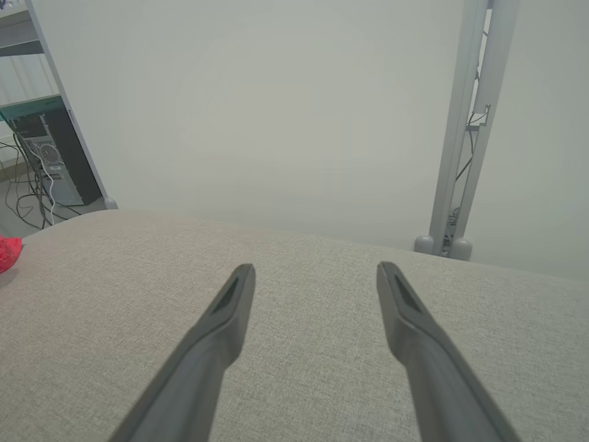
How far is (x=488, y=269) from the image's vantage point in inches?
13.48

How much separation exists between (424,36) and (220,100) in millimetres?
431

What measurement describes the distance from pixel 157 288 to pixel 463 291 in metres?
0.329

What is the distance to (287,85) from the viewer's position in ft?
2.075

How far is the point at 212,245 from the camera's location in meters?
0.427

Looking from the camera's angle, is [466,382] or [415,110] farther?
[415,110]

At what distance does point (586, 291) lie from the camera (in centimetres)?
29.2

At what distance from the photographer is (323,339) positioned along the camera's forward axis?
0.823ft

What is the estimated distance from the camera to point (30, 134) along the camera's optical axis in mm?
1532

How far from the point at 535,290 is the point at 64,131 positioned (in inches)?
77.89

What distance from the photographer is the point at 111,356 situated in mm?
257

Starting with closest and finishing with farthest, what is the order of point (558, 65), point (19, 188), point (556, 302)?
point (556, 302) < point (558, 65) < point (19, 188)

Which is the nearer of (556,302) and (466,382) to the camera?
(466,382)

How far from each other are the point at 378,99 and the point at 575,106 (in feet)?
1.022

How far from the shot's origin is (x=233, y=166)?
0.776m

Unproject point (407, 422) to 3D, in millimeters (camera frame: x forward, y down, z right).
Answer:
(183, 131, 73)

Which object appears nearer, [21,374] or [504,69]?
[21,374]

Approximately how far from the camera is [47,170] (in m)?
1.611

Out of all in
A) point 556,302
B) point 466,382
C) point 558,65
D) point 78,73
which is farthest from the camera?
point 78,73

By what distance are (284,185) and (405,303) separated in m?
0.664

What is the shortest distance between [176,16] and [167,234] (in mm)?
483

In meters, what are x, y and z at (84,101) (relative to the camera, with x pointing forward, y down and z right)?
(0.871, -0.323, -0.568)

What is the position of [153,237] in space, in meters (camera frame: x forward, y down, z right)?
(0.464, 0.026, -0.210)
